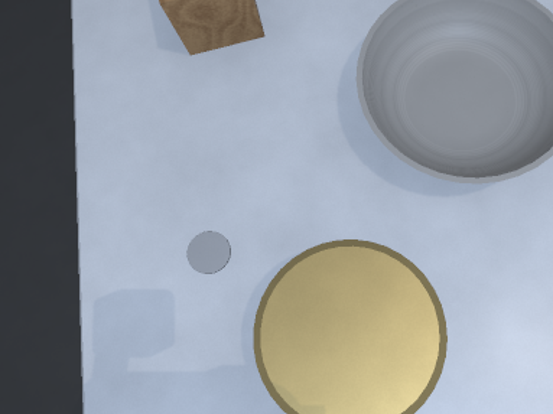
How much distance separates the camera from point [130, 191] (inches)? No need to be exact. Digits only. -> 11
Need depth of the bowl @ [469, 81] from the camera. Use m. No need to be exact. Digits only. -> 0.26
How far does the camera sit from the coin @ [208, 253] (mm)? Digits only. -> 259
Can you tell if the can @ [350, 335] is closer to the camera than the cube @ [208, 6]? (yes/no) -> Yes
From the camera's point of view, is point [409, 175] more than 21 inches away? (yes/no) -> No
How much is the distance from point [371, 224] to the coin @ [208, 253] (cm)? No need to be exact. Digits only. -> 9
